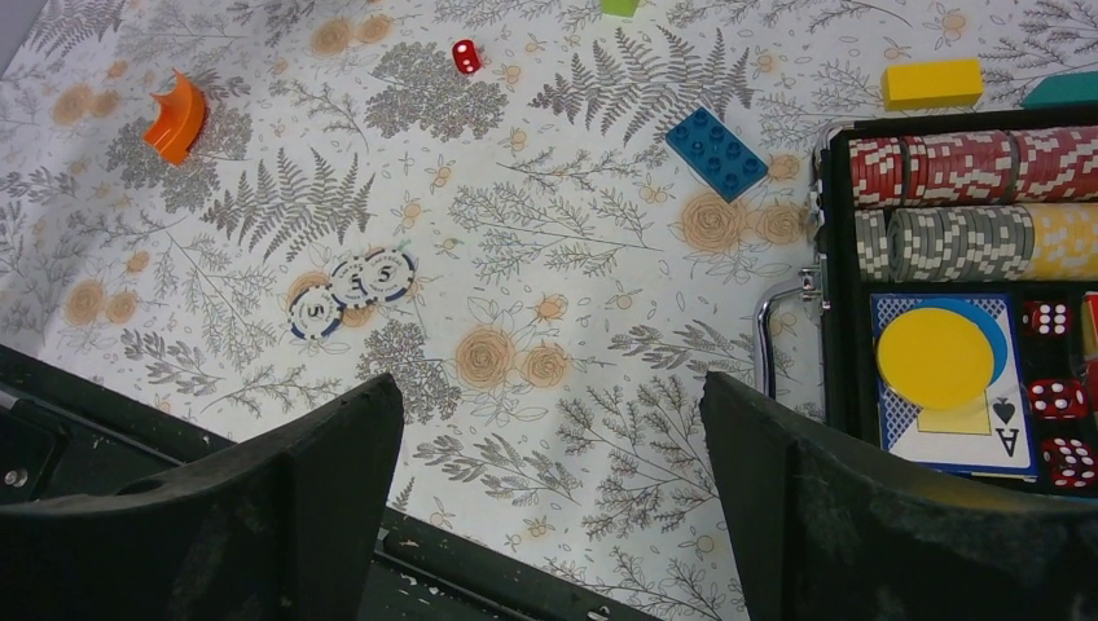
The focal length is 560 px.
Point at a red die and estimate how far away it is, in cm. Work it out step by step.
Location: (1068, 458)
Edges: (1069, 439), (1069, 487)
Apparent span = 487 - 439 = 48 px
Physical span ≈ 2.2 cm
Distance = focal length * physical span / apparent span = 560 * 2.2 / 48 = 25.7 cm
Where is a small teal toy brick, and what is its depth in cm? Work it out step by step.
Location: (707, 145)
Edges: (697, 173), (734, 136)
Apparent span = sqrt((734 - 697)^2 + (173 - 136)^2) = 52 px
Physical span ≈ 3.3 cm
Distance = focal length * physical span / apparent span = 560 * 3.3 / 52 = 35.5 cm
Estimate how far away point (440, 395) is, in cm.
36.7
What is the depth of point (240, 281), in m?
0.43
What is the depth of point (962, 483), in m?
0.08
